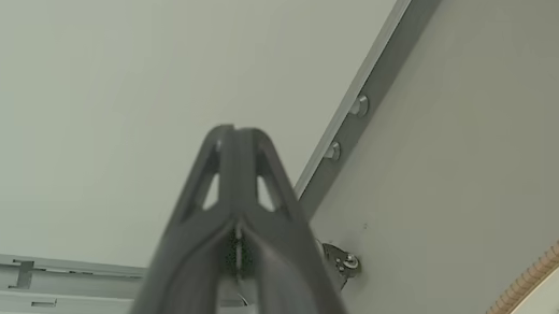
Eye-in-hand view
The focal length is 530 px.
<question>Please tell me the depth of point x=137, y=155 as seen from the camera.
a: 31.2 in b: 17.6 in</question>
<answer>a</answer>
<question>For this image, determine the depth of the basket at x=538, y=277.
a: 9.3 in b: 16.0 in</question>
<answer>b</answer>
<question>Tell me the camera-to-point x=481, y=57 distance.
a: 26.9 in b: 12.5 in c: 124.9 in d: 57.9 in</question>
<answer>a</answer>
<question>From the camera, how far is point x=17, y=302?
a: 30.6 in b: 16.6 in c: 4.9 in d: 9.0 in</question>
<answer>a</answer>
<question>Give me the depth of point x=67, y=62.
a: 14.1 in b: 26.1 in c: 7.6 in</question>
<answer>b</answer>
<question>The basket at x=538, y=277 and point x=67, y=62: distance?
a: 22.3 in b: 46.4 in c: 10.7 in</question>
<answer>a</answer>
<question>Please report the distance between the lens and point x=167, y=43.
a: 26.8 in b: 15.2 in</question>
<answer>a</answer>
